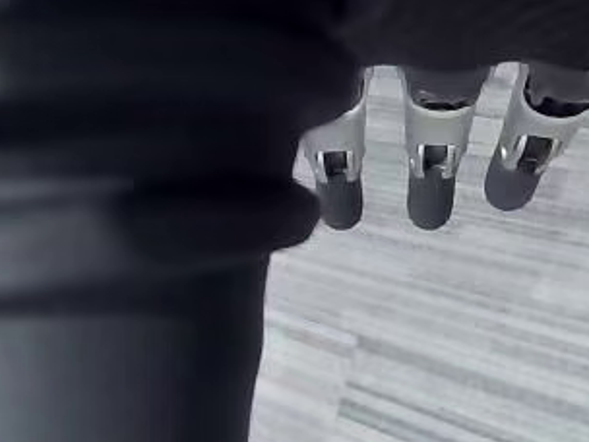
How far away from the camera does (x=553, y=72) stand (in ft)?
0.36

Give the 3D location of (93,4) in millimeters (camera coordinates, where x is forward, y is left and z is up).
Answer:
(48, 14, 15)

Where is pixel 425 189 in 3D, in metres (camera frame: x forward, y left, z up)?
(0.191, -0.042, 0.010)

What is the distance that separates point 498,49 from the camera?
94 millimetres

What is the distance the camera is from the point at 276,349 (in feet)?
2.42

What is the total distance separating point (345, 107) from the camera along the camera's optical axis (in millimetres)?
68

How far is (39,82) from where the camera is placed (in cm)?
4.8

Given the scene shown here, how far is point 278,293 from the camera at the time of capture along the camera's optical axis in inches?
29.69

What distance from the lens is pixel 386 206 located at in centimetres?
68.9

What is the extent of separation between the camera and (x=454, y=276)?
62.3 centimetres

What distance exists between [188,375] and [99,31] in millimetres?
29

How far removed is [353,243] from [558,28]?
61.9cm

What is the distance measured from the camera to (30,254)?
4.9 centimetres

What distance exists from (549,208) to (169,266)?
23.47 inches

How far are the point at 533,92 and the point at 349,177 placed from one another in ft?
0.22

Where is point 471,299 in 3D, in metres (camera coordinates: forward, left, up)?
(0.606, -0.189, -0.082)

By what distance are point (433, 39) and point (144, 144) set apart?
5.2 cm
